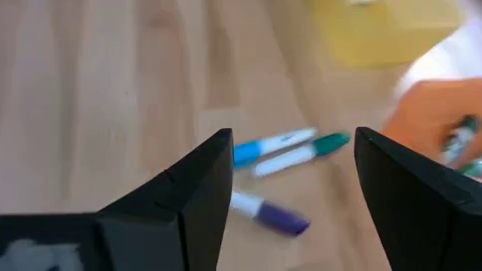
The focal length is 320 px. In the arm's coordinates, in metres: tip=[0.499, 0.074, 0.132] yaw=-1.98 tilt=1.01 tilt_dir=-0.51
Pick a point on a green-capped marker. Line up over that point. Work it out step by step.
Green-capped marker: at (327, 143)
Spot straight below the gripper: (250, 239)
Offset right in the picture ≈ 0.060 m
Offset up in the picture ≈ 0.074 m
Picture right, in the arm's axes = (cos(yaw), sin(yaw)) = (cos(-1.98), sin(-1.98)) = (-0.398, -0.917)
Picture up, in the arm's axes = (-sin(yaw), cos(yaw)) = (0.917, -0.398)
Move = offset right * picture right + offset up * picture up = 0.060 * (-0.398, -0.917) + 0.074 * (0.917, -0.398) = (0.044, -0.084) m
Goal = tip + move = (0.499, 0.074) + (0.044, -0.084) = (0.543, -0.010) m
Length of the move = sqrt(0.044^2 + (-0.084)^2) = 0.095 m
Already lined up (within 0.02 m)? 0.095 >= 0.02, so no
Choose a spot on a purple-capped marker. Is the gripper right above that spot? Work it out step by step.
Purple-capped marker: at (277, 217)
Spot straight below the gripper: (250, 239)
Offset right in the picture ≈ 0.017 m
Offset up in the picture ≈ 0.013 m
Picture right, in the arm's axes = (cos(yaw), sin(yaw)) = (cos(-1.98), sin(-1.98)) = (-0.398, -0.917)
Picture up, in the arm's axes = (-sin(yaw), cos(yaw)) = (0.917, -0.398)
Move = offset right * picture right + offset up * picture up = 0.017 * (-0.398, -0.917) + 0.013 * (0.917, -0.398) = (0.005, -0.021) m
Goal = tip + move = (0.499, 0.074) + (0.005, -0.021) = (0.504, 0.053) m
Length of the move = sqrt(0.005^2 + (-0.021)^2) = 0.022 m
Lined up (within 0.02 m)? 0.022 >= 0.02, so no
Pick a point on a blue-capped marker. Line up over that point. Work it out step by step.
Blue-capped marker: at (250, 150)
Spot straight below the gripper: (250, 239)
Offset right in the picture ≈ -0.003 m
Offset up in the picture ≈ 0.061 m
Picture right, in the arm's axes = (cos(yaw), sin(yaw)) = (cos(-1.98), sin(-1.98)) = (-0.398, -0.917)
Picture up, in the arm's axes = (-sin(yaw), cos(yaw)) = (0.917, -0.398)
Move = offset right * picture right + offset up * picture up = -0.003 * (-0.398, -0.917) + 0.061 * (0.917, -0.398) = (0.057, -0.022) m
Goal = tip + move = (0.499, 0.074) + (0.057, -0.022) = (0.556, 0.052) m
Length of the move = sqrt(0.057^2 + (-0.022)^2) = 0.061 m
Already lined up (within 0.02 m)? 0.061 >= 0.02, so no
